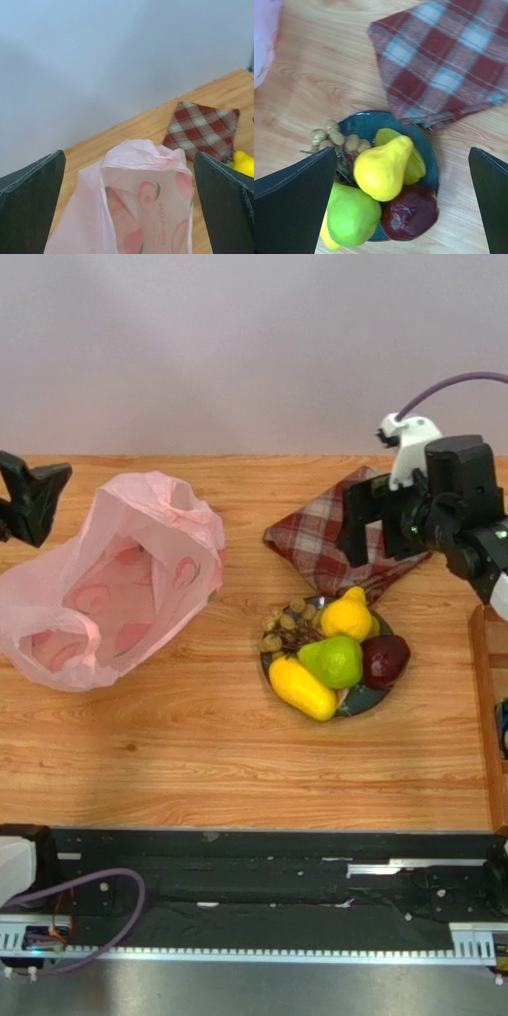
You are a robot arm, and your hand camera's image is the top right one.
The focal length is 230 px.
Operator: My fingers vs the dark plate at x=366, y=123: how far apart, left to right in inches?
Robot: That's 2.5 inches left.
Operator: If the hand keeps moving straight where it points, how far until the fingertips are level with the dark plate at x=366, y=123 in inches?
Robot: 6.6 inches.
